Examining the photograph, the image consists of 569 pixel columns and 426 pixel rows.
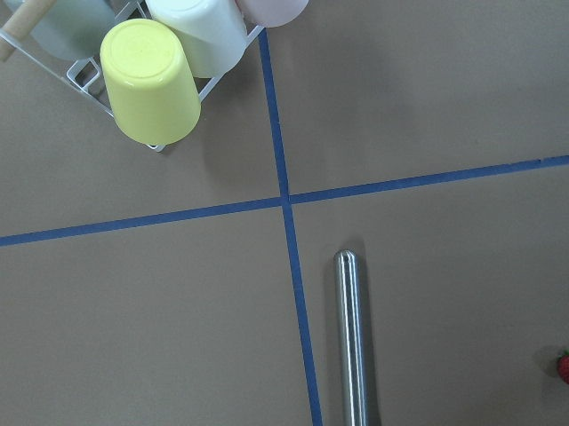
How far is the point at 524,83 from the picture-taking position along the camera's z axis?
0.43 metres

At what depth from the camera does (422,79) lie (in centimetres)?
43.9

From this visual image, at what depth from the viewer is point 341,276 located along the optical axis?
0.41 m

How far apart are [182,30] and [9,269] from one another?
1.073 ft

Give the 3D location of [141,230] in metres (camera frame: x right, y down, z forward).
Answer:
(-0.153, 0.016, 0.442)

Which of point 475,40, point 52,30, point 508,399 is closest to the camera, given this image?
point 52,30

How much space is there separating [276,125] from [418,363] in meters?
0.29

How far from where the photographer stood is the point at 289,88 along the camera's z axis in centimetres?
44.5

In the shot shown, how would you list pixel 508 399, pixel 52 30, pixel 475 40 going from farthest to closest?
pixel 475 40 > pixel 508 399 > pixel 52 30

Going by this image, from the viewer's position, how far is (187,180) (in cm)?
44.3

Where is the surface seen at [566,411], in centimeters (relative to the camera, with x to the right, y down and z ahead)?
(28.0, 19.5, 40.7)

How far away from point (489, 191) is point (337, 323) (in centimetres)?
20.8

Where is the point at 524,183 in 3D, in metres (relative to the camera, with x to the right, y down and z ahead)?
(0.247, -0.033, 0.426)

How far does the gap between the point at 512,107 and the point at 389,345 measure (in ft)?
0.92

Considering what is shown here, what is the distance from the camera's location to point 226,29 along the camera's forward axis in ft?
1.08

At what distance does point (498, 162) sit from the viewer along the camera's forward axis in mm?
429

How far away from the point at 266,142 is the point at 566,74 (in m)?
0.32

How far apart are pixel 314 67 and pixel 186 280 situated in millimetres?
267

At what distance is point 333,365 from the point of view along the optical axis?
0.42 m

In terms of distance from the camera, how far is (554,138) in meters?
0.43

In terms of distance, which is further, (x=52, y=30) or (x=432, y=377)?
(x=432, y=377)

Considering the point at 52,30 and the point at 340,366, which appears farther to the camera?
the point at 340,366
